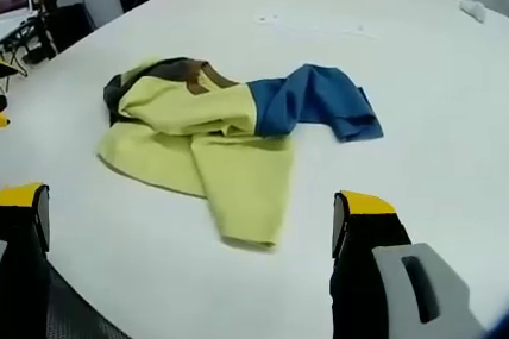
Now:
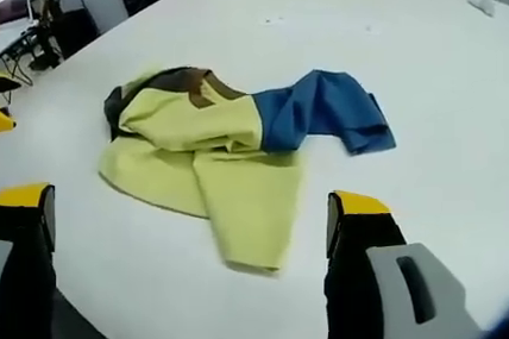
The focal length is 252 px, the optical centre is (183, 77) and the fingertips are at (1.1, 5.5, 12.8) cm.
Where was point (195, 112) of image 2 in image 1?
[192, 98]
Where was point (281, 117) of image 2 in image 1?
[274, 103]
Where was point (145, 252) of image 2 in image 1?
[144, 231]
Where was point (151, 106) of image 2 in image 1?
[150, 93]
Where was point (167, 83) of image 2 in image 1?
[165, 73]
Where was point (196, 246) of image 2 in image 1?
[194, 224]
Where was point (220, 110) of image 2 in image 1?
[216, 96]
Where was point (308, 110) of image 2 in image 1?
[300, 99]
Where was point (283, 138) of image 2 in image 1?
[276, 123]
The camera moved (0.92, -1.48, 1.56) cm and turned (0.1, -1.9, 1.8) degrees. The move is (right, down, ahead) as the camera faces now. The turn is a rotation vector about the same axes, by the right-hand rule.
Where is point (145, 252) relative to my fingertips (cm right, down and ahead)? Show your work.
Same point in image 1: (144, 231)
Lens distortion: too large to triangulate
Depth: about 19.1 cm
Right of the camera: about -3.5 cm
Down from the camera: about 16.3 cm
From the fingertips = (right, down, depth) - fingertips = (-3.5, 16.3, 19.1) - (1.1, 5.5, 12.8) = (-4.6, 10.8, 6.3) cm
Would the fingertips close on that exact spot? no
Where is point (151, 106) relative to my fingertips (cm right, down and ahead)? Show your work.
Same point in image 1: (150, 93)
Lens distortion: small
With the camera's turn undone = (150, 93) rotated by (-0.1, 1.9, -1.8) degrees = (159, 94)
Disparity in y = 94 - 106 = -12 px
Pixels from centre = 94 - 77 = 17 px
Depth = (focal length * move down - pixels from centre * move ahead) / disparity = (252 * (-1.48) - 17 * 1.56) / (-12) = (-372.96 - 26.52) / (-12) = -399.48 / (-12) = 33.3 cm
Right of the camera = (x - centre x) * depth / focal length = (151 - 183) * 33.3 / 252 = -4.2 cm
Down from the camera = (y - centre y) * depth / focal length = (106 - 77) * 33.3 / 252 = 3.8 cm
From the fingertips = (right, down, depth) - fingertips = (-4.2, 3.8, 33.3) - (1.1, 5.5, 12.8) = (-5.3, -1.7, 20.5) cm
Would the fingertips close on that exact spot? no
